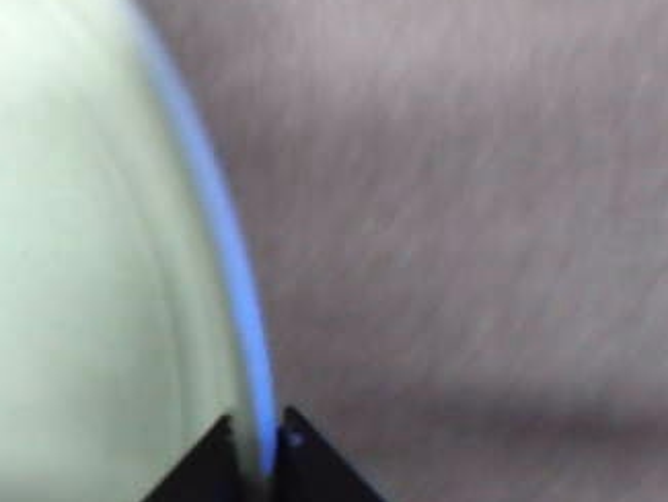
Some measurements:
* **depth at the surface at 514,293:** 247 mm
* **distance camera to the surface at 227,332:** 147 mm
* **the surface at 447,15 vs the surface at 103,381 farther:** the surface at 447,15
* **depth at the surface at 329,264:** 274 mm
